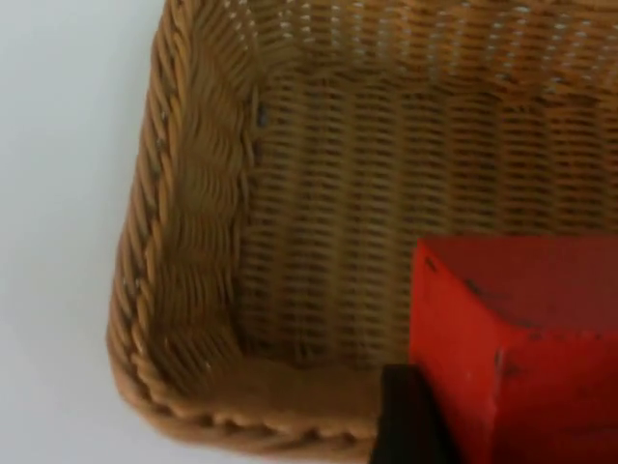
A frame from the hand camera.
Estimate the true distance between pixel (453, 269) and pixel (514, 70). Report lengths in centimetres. Somewhere around 20.8 centimetres.
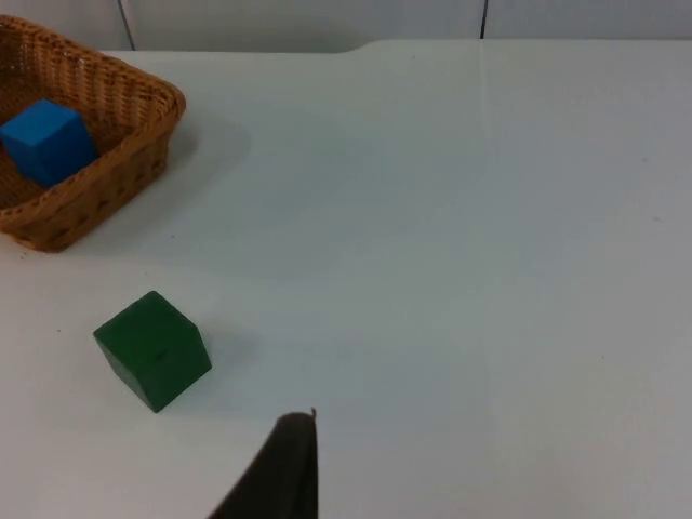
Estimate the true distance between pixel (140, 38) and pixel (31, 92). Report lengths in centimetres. Somewhere around 14.7 centimetres.
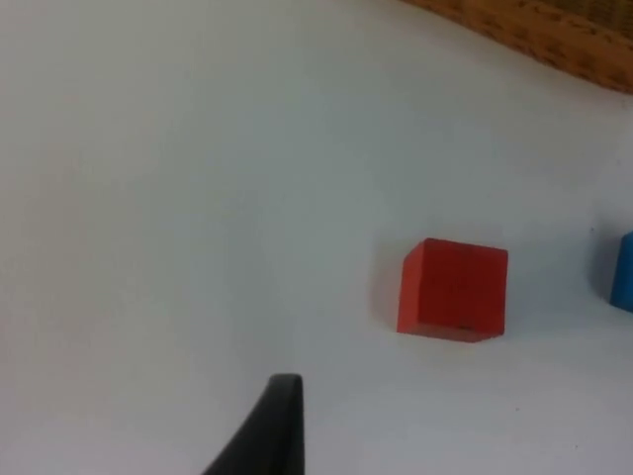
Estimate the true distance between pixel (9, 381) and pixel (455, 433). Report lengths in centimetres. Somewhere around 26.1 centimetres.
